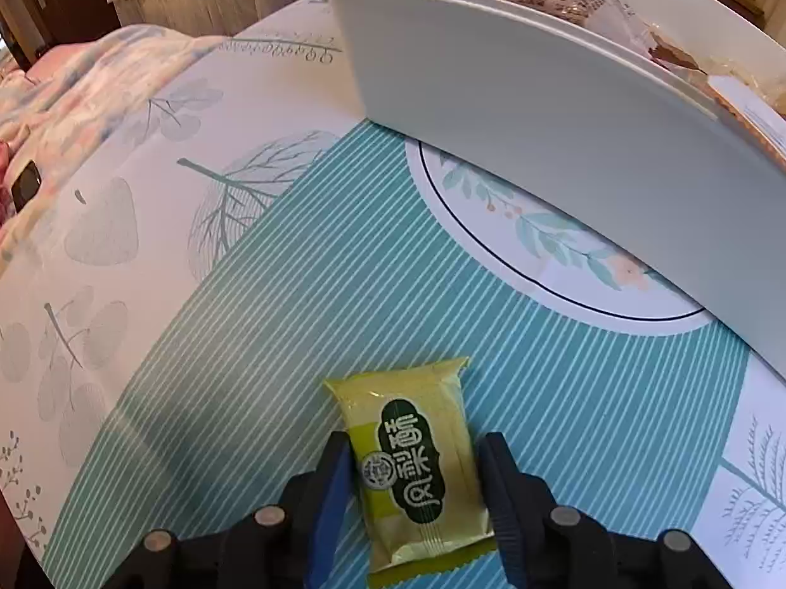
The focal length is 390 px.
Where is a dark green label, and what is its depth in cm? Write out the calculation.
Location: (405, 435)
Endpoints: (394, 465), (438, 454)
Size in pixels = sqrt((438 - 394)^2 + (465 - 454)^2) = 45 px
Real size ≈ 1.4 cm
Distance from the camera = focal length * real size / size in pixels = 390 * 1.4 / 45 = 12.1 cm
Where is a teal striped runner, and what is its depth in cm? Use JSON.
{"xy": [349, 278], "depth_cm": 15.6}
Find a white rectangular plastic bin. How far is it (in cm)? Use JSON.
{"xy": [532, 97], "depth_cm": 11.2}
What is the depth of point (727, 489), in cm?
12.4
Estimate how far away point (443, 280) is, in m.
0.155
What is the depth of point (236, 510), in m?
0.126
